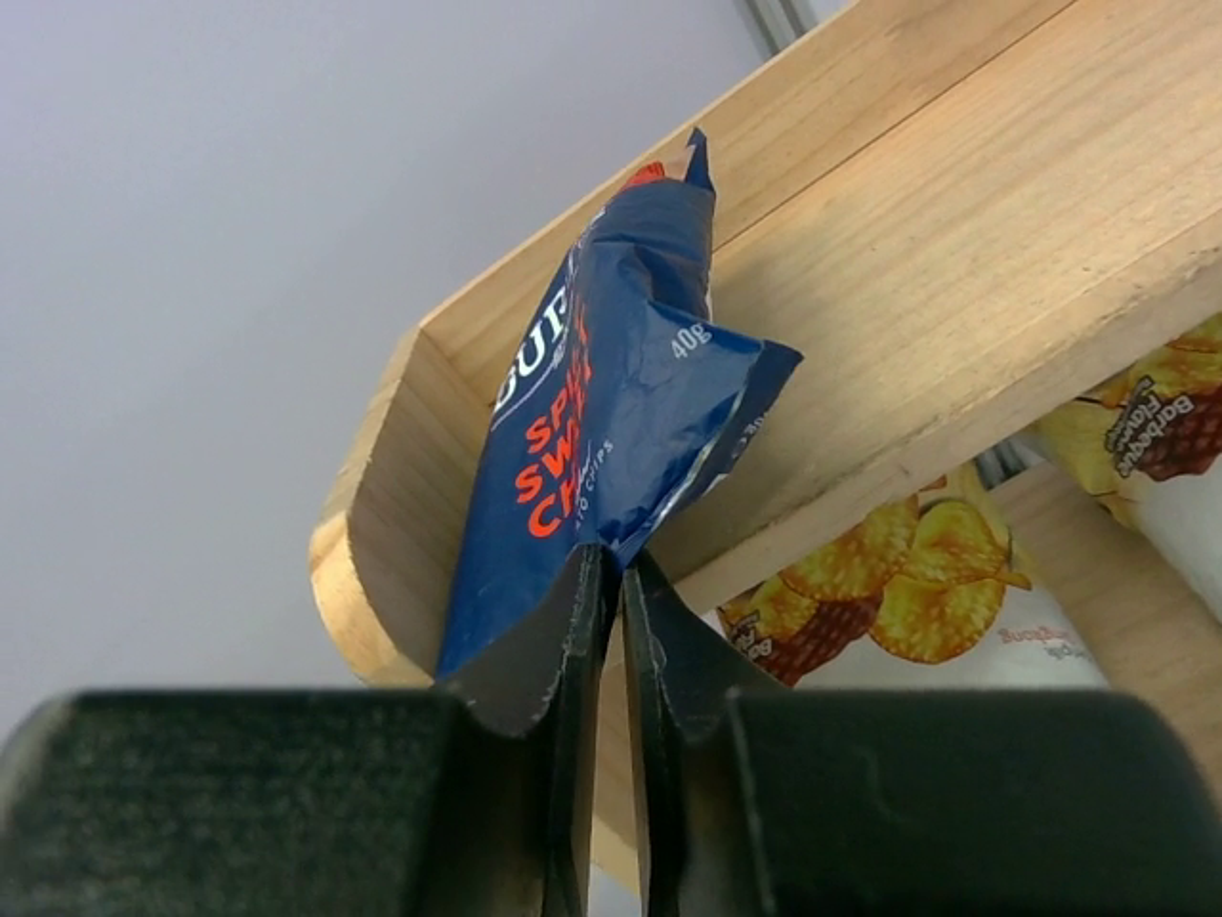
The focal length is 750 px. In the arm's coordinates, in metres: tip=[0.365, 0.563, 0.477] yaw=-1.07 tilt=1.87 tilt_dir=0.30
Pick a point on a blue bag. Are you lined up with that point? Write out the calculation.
Blue bag: pixel (631, 400)
Going straight down, the gripper lands at: (609, 564)
Gap right in the image ≈ 0.021 m
Gap up in the image ≈ 0.009 m
Image right, in the arm's axes = (cos(yaw), sin(yaw)) = (cos(-1.07), sin(-1.07)) = (0.480, -0.877)
Image up, in the arm's axes = (-sin(yaw), cos(yaw)) = (0.877, 0.480)
Move = gap right · image right + gap up · image up = 0.021 · (0.480, -0.877) + 0.009 · (0.877, 0.480) = (0.018, -0.014) m
New position = tip + move = (0.365, 0.563) + (0.018, -0.014) = (0.383, 0.549) m
Length of the move = √(0.018² + (-0.014)²) = 0.023 m
Lined up (within 0.02 m)? 0.023 ≥ 0.02, so no
